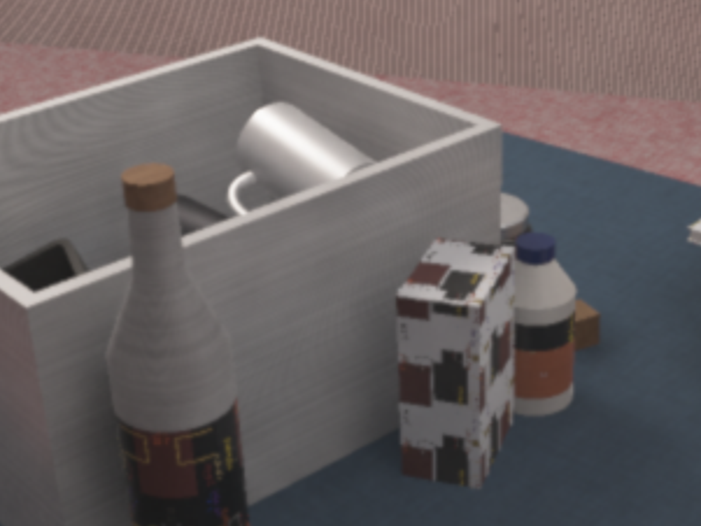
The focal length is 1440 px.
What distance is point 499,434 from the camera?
1081mm

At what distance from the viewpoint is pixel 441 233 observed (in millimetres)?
1079

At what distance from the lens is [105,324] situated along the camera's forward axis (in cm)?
90.3

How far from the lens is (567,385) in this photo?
1128 millimetres

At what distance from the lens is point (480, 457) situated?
3.388 feet

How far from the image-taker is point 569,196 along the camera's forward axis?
148.6cm

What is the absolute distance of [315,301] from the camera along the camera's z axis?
101.6 cm

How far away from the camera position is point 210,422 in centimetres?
86.7

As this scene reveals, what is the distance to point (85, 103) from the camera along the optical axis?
1.181 metres
